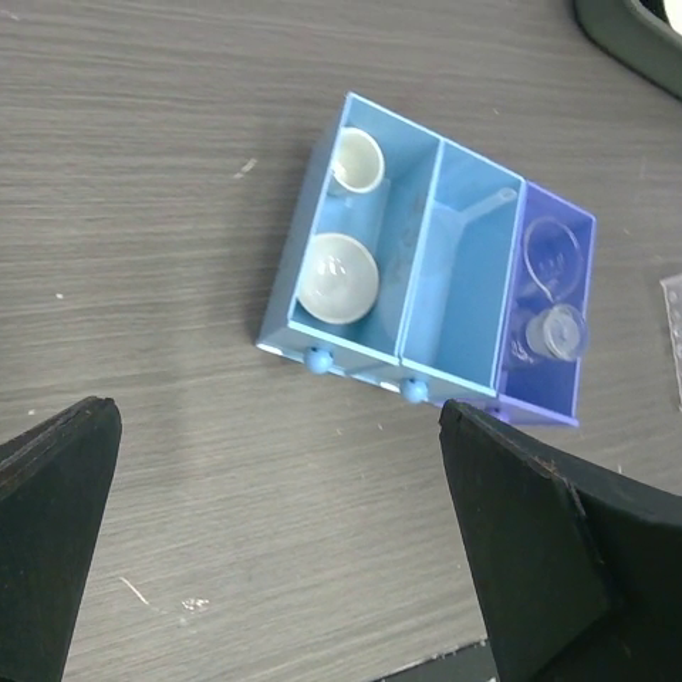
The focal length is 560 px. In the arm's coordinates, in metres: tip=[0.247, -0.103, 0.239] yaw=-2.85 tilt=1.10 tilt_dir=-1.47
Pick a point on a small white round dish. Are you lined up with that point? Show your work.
Small white round dish: pixel (338, 284)
Where the gripper would land, going straight down: (154, 435)
Error right in the picture: about 0.118 m
Error up in the picture: about 0.105 m
Picture right, in the arm's axes = (cos(yaw), sin(yaw)) = (cos(-2.85), sin(-2.85)) = (-0.958, -0.287)
Picture up, in the arm's axes = (-sin(yaw), cos(yaw)) = (0.287, -0.958)
Move = error right * picture right + error up * picture up = 0.118 * (-0.958, -0.287) + 0.105 * (0.287, -0.958) = (-0.083, -0.134) m
Target = tip + move = (0.247, -0.103) + (-0.083, -0.134) = (0.164, -0.237) m
Distance to move = sqrt((-0.083)^2 + (-0.134)^2) = 0.158 m
Lined up (within 0.02 m)? 0.158 >= 0.02, so no
